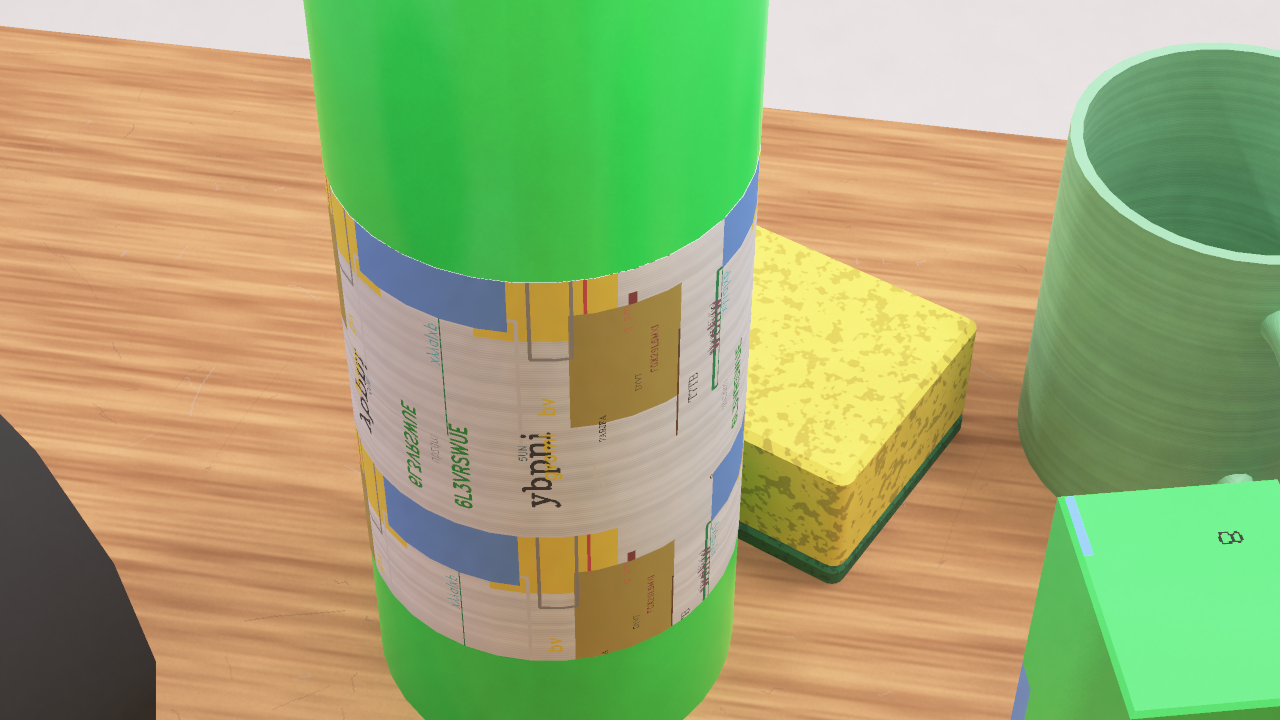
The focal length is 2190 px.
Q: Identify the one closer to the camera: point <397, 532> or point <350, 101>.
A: It's point <350, 101>.
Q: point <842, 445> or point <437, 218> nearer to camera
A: It's point <437, 218>.
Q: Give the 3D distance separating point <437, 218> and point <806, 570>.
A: Around 19.2 cm.
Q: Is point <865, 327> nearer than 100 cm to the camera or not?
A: Yes.
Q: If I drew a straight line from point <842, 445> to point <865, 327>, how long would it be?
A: The distance is about 4.3 cm.
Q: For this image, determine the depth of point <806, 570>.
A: Depth: 55.9 cm.
